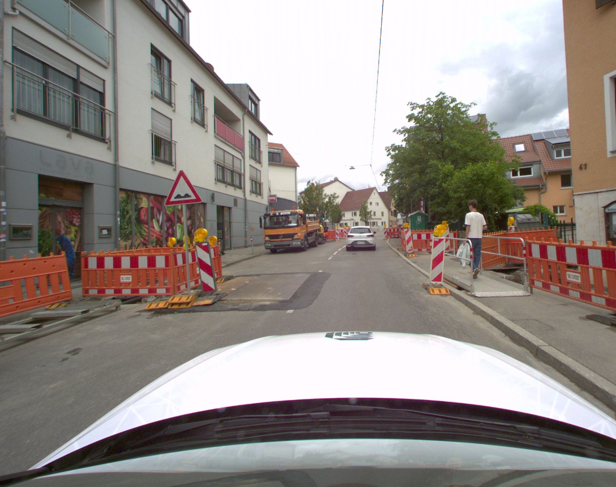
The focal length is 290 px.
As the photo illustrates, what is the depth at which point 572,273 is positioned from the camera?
6.00 metres

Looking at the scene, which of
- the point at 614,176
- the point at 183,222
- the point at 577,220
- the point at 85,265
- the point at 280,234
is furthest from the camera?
the point at 280,234

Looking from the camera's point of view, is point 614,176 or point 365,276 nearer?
point 614,176

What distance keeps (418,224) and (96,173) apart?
16.3 meters

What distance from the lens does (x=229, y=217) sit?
66.3ft

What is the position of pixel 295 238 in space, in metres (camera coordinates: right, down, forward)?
(-0.64, -0.31, 17.23)

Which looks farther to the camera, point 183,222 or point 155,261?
point 183,222

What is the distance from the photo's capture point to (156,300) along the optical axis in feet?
28.0

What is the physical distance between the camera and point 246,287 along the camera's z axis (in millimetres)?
7501

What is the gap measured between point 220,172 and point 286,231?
5787 mm

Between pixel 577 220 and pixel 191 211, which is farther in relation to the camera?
pixel 191 211

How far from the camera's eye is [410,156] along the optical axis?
15735 millimetres

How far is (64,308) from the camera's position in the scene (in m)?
6.29

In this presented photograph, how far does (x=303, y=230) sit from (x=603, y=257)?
1479cm

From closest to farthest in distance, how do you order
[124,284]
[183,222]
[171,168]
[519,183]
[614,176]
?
[614,176]
[124,284]
[171,168]
[183,222]
[519,183]

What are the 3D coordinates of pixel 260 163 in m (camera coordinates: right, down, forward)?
(-3.94, -6.91, 25.69)

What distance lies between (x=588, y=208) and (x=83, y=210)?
1396 cm

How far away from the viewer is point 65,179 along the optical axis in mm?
9434

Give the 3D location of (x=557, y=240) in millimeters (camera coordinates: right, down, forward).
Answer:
(6161, -66, 6407)

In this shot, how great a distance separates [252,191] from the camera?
24144mm

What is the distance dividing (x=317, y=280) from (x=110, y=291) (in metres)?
4.71

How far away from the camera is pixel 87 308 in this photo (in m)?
6.15

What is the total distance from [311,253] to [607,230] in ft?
40.3
